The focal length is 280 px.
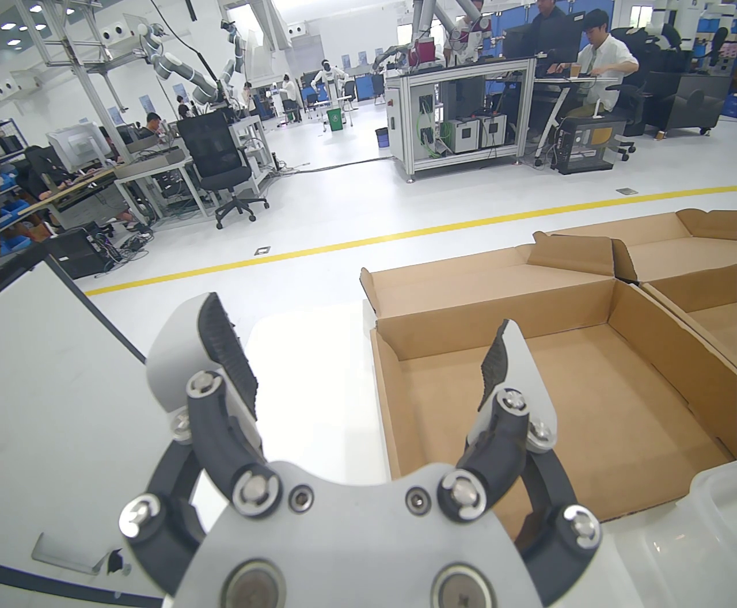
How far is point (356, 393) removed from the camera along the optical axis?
1.168 ft

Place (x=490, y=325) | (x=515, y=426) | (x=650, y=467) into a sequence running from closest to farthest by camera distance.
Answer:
(x=515, y=426), (x=650, y=467), (x=490, y=325)

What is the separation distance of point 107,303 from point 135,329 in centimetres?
68.2

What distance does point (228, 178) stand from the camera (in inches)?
110.65

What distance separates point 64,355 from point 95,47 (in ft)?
16.771

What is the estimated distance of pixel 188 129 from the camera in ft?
8.711

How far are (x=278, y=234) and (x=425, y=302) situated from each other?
241.0 centimetres

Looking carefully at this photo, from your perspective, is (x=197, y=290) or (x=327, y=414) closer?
(x=327, y=414)

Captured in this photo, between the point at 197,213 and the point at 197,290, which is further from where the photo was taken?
the point at 197,213

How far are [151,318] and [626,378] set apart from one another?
2368 mm

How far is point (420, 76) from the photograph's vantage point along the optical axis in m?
2.405

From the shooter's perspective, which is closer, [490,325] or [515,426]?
[515,426]

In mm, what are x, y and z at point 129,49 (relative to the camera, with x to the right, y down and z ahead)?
(-2823, -3194, 3009)

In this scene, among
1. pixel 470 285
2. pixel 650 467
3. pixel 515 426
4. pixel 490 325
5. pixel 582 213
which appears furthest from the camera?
pixel 582 213

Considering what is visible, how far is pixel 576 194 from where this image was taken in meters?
2.141

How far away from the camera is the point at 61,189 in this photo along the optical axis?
2.759m

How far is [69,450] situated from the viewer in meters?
0.372

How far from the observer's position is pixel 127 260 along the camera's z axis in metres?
2.807

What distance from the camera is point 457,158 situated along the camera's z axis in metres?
2.822

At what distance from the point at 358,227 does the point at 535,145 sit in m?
2.247

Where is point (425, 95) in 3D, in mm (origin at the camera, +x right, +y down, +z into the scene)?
(653, -2055, 2568)

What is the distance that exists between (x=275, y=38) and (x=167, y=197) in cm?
309.2

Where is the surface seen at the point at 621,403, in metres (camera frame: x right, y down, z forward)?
(0.279, 0.101, 0.273)
